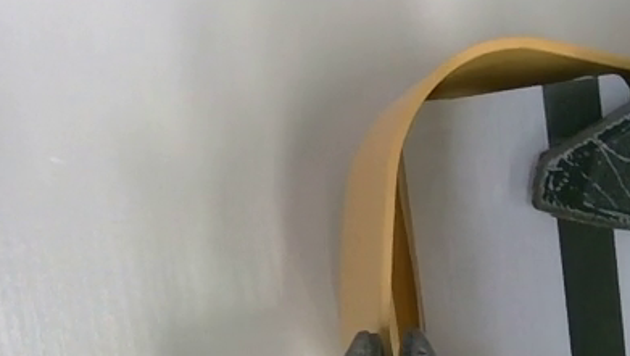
the spot at (139, 160) z distance from camera: 178 millimeters.
depth reading for the spot at (455, 319): 164 millimeters.
est. distance the spot at (139, 160) to the spot at (455, 319): 86 millimeters.
